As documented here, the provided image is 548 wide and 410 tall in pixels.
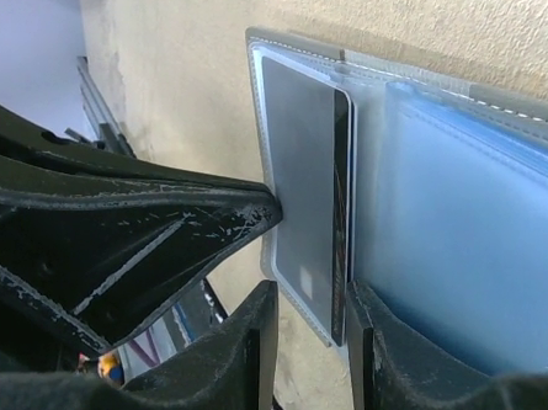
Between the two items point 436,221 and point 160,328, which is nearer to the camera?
point 436,221

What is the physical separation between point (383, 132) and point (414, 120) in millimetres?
13

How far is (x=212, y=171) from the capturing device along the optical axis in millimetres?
274

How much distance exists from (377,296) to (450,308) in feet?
0.070

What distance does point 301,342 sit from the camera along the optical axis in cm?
20.3

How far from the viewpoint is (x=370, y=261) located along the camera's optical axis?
0.447 feet

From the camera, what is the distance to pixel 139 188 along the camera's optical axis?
0.537 feet

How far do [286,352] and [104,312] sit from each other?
84 mm

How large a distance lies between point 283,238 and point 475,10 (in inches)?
4.32

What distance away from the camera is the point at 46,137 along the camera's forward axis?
17.5 cm

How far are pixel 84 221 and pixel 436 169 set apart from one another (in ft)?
0.375

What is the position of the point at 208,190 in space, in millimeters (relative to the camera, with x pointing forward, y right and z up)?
(173, -23, 5)

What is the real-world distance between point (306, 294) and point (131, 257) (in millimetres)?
64

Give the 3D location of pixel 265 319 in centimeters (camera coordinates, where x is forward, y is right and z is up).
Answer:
(11.0, -0.2, -2.6)

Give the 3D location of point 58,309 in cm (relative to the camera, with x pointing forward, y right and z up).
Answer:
(16.3, -7.1, -3.5)

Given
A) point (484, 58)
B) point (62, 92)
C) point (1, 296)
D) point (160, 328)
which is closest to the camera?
point (484, 58)

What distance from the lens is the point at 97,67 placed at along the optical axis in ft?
2.010

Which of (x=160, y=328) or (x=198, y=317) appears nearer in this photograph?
(x=198, y=317)

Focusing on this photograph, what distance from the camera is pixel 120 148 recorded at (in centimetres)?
52.5

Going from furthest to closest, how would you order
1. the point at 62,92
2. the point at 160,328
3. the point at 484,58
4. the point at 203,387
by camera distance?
the point at 62,92 > the point at 160,328 > the point at 484,58 > the point at 203,387

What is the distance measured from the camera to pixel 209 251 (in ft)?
0.603

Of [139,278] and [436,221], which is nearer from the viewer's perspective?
[436,221]

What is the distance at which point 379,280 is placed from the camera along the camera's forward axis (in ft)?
0.436
